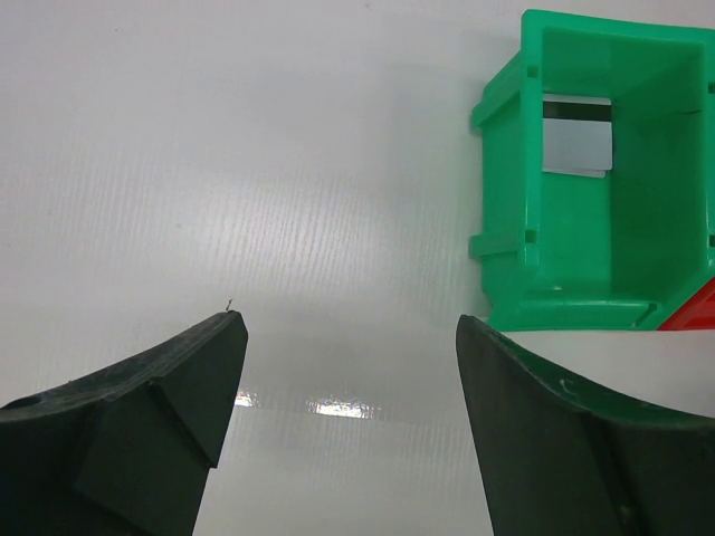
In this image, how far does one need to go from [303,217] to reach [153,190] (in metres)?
0.097

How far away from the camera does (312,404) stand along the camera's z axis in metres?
0.288

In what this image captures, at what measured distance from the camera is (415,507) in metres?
0.295

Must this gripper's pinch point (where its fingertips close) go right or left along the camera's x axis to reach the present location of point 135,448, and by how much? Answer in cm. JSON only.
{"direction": "left", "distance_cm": 3.7}

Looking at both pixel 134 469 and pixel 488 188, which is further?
pixel 488 188

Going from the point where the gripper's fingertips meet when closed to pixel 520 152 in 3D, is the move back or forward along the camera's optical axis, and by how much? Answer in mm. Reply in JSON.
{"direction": "forward", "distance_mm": 87}

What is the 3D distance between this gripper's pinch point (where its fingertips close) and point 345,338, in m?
0.146

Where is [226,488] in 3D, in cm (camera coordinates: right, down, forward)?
(-8.8, 13.9, 27.9)

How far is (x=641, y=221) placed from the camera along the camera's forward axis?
11.39 inches

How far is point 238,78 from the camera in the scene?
11.40 inches

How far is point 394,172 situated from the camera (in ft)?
0.986

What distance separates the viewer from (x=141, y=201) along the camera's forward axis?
0.915 ft

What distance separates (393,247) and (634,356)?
7.77 inches

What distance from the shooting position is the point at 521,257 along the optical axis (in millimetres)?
232

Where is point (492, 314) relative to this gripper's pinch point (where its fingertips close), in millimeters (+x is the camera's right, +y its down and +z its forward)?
(84, 10, 118)

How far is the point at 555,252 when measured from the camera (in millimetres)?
312

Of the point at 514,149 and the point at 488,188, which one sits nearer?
the point at 514,149

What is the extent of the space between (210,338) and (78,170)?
22.7cm

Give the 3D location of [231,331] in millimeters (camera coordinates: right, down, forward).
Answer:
(-40, 18, 135)

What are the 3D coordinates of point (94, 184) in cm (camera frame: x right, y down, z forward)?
(-17.0, -5.6, 27.6)

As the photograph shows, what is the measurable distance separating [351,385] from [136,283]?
0.153 m

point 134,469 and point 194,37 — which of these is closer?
point 134,469

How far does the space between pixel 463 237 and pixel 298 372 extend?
0.145 m

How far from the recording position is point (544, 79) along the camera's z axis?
0.287 meters

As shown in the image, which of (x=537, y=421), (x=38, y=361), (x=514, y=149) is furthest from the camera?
(x=38, y=361)

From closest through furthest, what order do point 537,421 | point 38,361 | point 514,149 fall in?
point 537,421 → point 514,149 → point 38,361

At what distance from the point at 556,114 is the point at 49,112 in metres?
0.340
